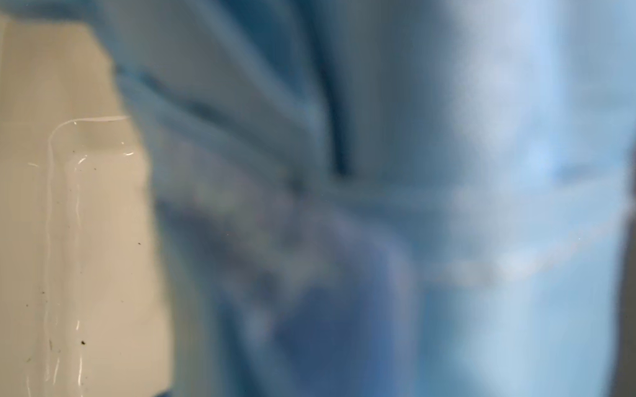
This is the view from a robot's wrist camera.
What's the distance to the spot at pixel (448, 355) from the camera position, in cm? Approx. 5.8 centimeters.
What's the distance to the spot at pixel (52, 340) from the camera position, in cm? Approx. 32.0 centimeters.
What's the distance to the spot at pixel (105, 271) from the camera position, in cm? Approx. 34.9 centimeters.
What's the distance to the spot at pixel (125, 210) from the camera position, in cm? Approx. 37.2 centimeters.
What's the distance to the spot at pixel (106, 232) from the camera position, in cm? Approx. 36.1 centimeters.
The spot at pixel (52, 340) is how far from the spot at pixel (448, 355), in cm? Approx. 33.2 centimeters.
